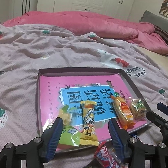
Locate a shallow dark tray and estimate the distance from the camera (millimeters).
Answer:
(37, 96), 221 millimeters

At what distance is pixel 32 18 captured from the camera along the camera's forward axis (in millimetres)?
586

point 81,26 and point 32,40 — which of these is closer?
point 32,40

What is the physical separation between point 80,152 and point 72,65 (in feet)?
0.919

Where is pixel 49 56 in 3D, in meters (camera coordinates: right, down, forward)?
(-0.133, -0.106, 0.369)

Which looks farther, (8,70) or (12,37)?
(12,37)

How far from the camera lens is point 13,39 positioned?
0.383m

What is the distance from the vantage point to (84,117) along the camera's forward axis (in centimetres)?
21.3

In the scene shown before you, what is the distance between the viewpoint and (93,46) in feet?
1.535

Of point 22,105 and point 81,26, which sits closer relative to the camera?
point 22,105

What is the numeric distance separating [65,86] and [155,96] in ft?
1.142

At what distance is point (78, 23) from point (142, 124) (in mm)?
665

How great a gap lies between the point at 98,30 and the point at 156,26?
1363 millimetres

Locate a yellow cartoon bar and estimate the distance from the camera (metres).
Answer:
[88, 122], 0.187 metres

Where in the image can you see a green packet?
(68, 133)

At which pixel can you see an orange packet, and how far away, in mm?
(122, 111), 237 mm

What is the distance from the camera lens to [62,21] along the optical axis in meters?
0.575

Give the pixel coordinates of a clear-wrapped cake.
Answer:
[137, 108]

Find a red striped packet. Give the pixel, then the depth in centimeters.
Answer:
(108, 161), 13.6 centimeters

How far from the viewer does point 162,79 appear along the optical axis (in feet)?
1.428

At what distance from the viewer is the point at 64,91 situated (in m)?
0.276

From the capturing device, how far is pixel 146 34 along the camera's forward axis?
1084mm

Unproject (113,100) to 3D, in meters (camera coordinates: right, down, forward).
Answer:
(0.084, 0.047, 0.279)
